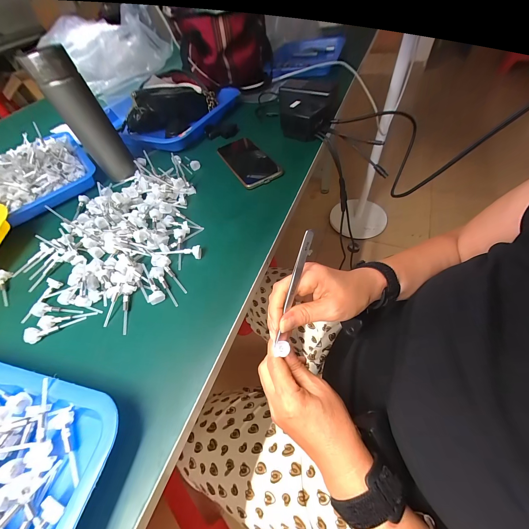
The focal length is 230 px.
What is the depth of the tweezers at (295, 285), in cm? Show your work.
Edges: (309, 229), (275, 346)
Real size across the line of sight: about 12.3 cm
Size in the image = sqrt((309 - 275)^2 + (346 - 229)^2) = 122 px
Distance = focal length * real size / size in the image = 230 * 12.3 / 122 = 23.2 cm
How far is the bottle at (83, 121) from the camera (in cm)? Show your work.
Edges: (36, 49), (132, 175)
Real size across the line of sight: about 28.3 cm
Size in the image = sqrt((132 - 36)^2 + (175 - 49)^2) = 158 px
Distance = focal length * real size / size in the image = 230 * 28.3 / 158 = 41.2 cm
